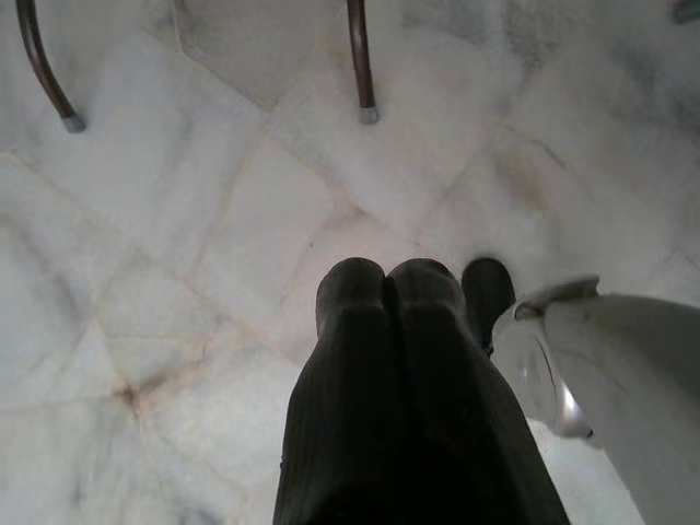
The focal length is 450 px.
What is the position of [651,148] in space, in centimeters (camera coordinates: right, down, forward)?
(39.1, -14.9, 57.9)

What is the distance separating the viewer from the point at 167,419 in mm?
716

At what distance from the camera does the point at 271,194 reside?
0.66 meters

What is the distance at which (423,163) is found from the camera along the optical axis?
620 millimetres

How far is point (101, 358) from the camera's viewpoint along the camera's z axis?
2.377 feet

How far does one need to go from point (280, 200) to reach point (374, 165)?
0.15 m

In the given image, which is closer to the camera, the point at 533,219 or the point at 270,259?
the point at 533,219

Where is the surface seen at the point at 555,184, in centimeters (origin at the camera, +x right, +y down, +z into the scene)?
(27.2, -10.4, 59.7)

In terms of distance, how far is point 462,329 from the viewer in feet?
0.26

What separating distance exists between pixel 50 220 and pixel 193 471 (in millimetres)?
467

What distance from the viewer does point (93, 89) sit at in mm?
681

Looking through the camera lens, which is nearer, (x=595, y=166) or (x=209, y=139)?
(x=595, y=166)

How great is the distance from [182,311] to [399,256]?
1.145ft

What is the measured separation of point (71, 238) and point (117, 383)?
0.24 metres

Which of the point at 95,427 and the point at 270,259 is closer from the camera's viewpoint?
the point at 270,259

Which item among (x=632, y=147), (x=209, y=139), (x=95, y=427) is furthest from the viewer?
(x=95, y=427)

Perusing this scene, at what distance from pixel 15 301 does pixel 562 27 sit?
36.64 inches

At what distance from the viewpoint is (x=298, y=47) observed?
24.86 inches

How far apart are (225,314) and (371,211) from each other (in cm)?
27.2

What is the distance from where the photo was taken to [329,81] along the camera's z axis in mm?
629

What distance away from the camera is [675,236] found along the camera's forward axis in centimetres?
58.3

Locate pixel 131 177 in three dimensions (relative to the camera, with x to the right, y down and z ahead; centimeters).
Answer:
(-34.2, -13.0, 68.5)

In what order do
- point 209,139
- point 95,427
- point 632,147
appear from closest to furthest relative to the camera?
point 632,147
point 209,139
point 95,427
